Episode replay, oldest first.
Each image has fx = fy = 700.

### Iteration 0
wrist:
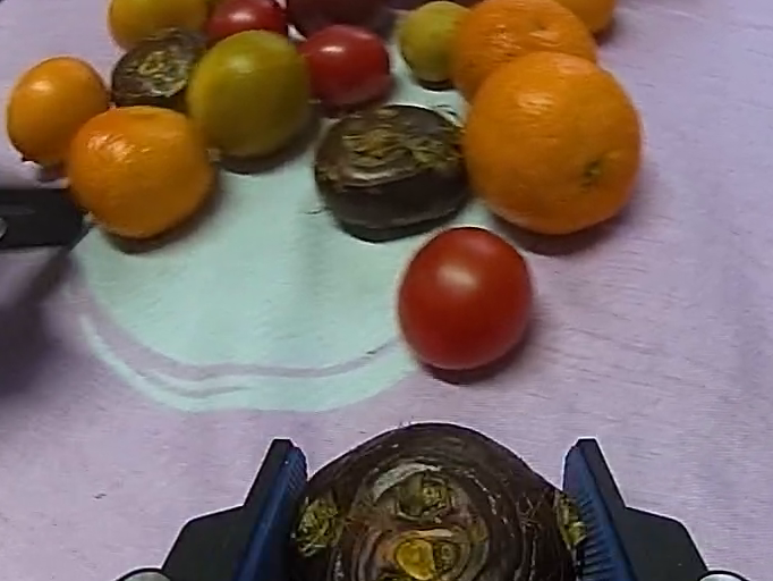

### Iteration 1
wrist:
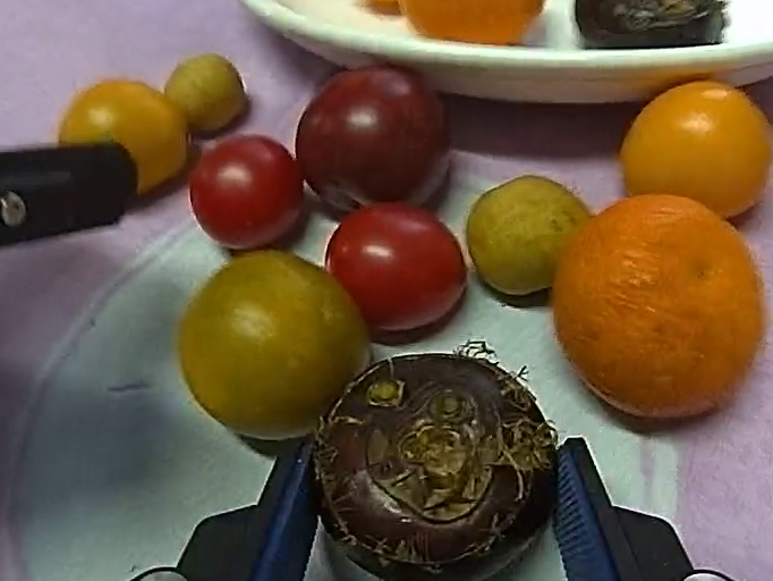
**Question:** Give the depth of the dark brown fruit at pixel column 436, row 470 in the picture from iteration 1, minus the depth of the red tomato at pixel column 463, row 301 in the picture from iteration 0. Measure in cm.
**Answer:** -3.9 centimeters

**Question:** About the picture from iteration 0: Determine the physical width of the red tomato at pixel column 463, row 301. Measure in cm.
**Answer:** 2.9 centimeters

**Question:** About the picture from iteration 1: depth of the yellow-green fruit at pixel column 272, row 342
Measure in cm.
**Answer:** 12.3 centimeters

